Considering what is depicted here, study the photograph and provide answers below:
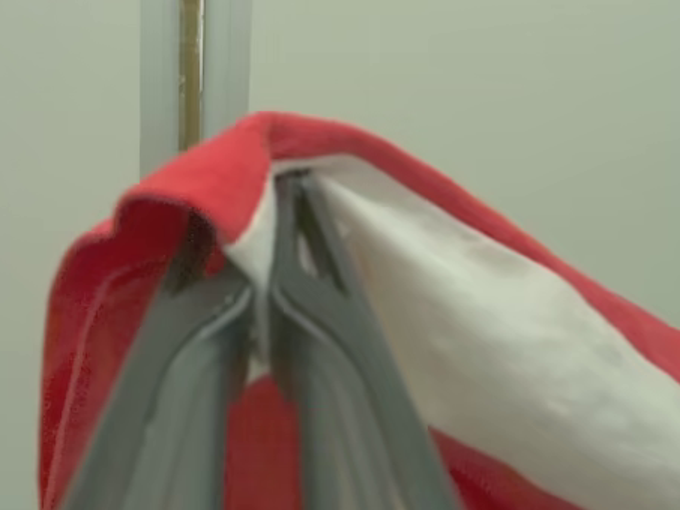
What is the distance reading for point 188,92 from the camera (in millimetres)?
580

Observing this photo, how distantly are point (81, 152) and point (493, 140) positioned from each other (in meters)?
0.40

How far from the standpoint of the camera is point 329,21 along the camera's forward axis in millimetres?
629

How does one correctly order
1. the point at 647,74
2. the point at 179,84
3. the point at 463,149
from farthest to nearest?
the point at 647,74 > the point at 463,149 > the point at 179,84

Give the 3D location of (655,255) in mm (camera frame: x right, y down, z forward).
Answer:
(346, -4, 868)

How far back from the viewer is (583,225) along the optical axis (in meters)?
0.81

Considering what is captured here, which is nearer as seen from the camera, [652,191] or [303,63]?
[303,63]

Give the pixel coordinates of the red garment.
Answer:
(626, 473)

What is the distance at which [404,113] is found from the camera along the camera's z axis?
2.235 ft

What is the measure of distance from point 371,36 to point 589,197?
307 millimetres

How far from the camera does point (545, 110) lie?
2.500 ft

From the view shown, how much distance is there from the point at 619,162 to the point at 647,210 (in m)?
0.07

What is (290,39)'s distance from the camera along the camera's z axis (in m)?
0.61

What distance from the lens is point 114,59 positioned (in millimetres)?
530

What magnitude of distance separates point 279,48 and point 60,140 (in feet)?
0.67

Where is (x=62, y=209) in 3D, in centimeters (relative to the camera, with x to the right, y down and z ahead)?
(-20.7, -3.4, 53.1)

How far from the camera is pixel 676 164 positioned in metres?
0.86
